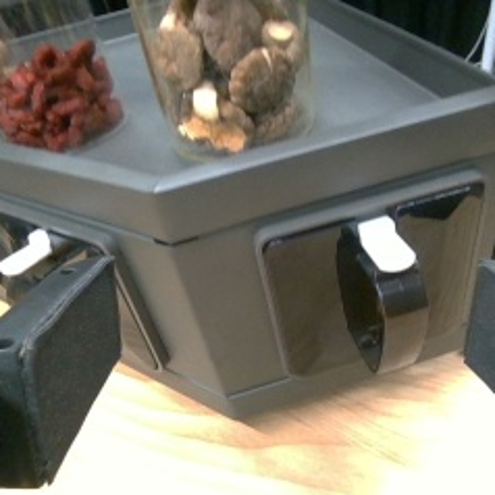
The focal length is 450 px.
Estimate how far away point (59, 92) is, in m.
0.199
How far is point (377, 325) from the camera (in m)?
0.161
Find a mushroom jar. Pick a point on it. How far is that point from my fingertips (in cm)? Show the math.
Where the fingertips would meet: pixel (288, 284), depth ~ 11.2 cm
Mushroom jar: pixel (225, 46), depth ~ 15.2 cm
Forward = object depth - fingertip depth = 15.2 - 11.2 = 4.0 cm
Right of the fingertips ~ -1.8 cm
Down from the fingertips ~ -7.7 cm
Straight-line distance = sqrt(forward**2 + right**2 + down**2) = sqrt(4.0**2 + (-1.8)**2 + (-7.7)**2) = 8.9 cm
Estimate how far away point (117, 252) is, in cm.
16.8
